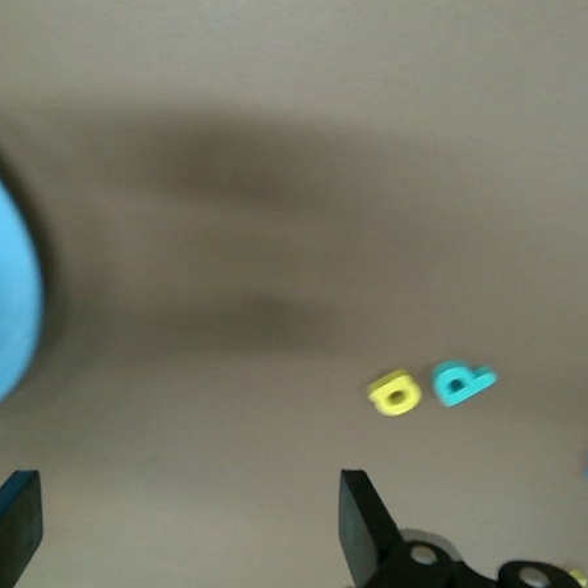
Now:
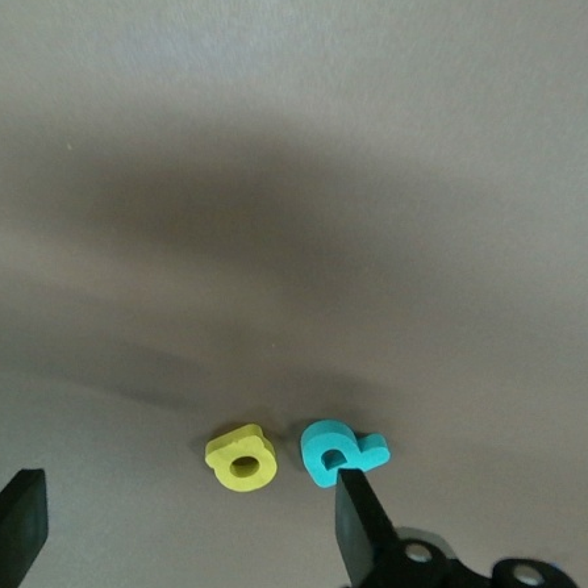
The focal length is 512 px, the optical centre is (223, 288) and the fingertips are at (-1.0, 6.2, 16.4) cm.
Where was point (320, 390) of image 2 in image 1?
[443, 340]
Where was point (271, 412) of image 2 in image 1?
[411, 359]
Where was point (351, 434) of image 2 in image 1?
[467, 368]
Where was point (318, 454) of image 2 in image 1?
[446, 384]
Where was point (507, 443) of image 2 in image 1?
[579, 361]
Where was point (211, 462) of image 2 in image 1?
[371, 398]
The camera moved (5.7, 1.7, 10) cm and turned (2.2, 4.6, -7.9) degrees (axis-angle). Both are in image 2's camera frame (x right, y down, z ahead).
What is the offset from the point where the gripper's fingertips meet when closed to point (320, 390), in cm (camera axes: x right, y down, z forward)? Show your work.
In image 1: (443, 340)
Lens distortion: small
With the camera's turn undone = (443, 340) rotated by (-2.2, -4.6, 7.9) degrees = (387, 384)
Disparity in x = 387 − 320 = 67 px
Pixels from centre = 387 − 223 = 164 px
Depth = (focal length × move right − pixels from centre × move ahead) / disparity = (512 × 5.7 − 164 × 10) / 67 = (2918.4 − 1640) / 67 = 1278.4 / 67 = 19.1 cm
Right of the camera = (x − centre x) × depth / focal length = (320 − 223) × 19.1 / 512 = 3.6 cm
Down from the camera = (y − centre y) × depth / focal length = (390 − 288) × 19.1 / 512 = 3.8 cm
Offset = (right, down, depth) − fingertips = (3.6, 3.8, 19.1) − (-1.0, 6.2, 16.4) = (4.6, -2.4, 2.7) cm
Between the fingers? no
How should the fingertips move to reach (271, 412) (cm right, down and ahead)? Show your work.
In image 1: (411, 359)
Lens distortion: small
With the camera's turn undone = (411, 359) rotated by (-2.2, -4.6, 7.9) degrees = (354, 399)
Disparity in x = 354 − 271 = 83 px
Pixels from centre = 354 − 223 = 131 px
Depth = (focal length × move right − pixels from centre × move ahead) / disparity = (512 × 5.7 − 131 × 10) / 83 = (2918.4 − 1310) / 83 = 1608.4 / 83 = 19.4 cm
Right of the camera = (x − centre x) × depth / focal length = (271 − 223) × 19.4 / 512 = 1.8 cm
Down from the camera = (y − centre y) × depth / focal length = (412 − 288) × 19.4 / 512 = 4.7 cm
Offset = (right, down, depth) − fingertips = (1.8, 4.7, 19.4) − (-1.0, 6.2, 16.4) = (2.8, -1.5, 3.0) cm
Between the fingers? no
